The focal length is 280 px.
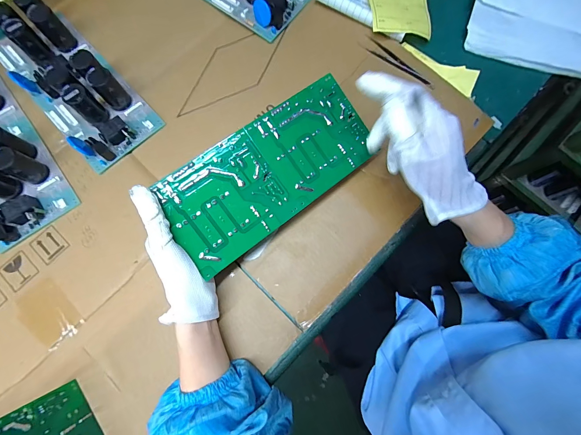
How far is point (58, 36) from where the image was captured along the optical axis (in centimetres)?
39.6

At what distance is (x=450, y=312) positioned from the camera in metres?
0.382

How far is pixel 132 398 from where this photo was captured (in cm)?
33.4

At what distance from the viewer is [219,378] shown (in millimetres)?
296

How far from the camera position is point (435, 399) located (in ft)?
0.822

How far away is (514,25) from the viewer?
0.409 m

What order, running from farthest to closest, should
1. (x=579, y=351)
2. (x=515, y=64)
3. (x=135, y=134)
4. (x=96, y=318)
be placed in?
(x=515, y=64)
(x=135, y=134)
(x=96, y=318)
(x=579, y=351)

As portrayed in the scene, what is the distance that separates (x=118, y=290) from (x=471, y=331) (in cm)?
44.0

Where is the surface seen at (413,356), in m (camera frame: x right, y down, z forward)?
(0.149, 0.169, 0.342)

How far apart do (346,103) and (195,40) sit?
0.866 ft

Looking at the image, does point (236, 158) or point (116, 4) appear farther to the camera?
point (116, 4)

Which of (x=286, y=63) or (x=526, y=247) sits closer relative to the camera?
(x=526, y=247)

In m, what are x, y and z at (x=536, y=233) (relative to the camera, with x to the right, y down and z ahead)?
(0.250, 0.016, 0.284)

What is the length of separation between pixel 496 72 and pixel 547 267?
31.8cm

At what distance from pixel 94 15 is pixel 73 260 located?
14.94 inches

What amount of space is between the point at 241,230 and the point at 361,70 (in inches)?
12.03

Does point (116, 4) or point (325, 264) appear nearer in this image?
point (325, 264)

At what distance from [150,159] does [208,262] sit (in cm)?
19.7

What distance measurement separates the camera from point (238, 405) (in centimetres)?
27.9

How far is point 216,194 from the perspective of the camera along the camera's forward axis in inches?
11.87

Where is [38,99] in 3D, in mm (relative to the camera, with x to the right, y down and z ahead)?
(-353, -166, 397)

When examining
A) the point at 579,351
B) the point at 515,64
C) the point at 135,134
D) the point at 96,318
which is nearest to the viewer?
the point at 579,351

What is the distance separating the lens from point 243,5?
1.419ft
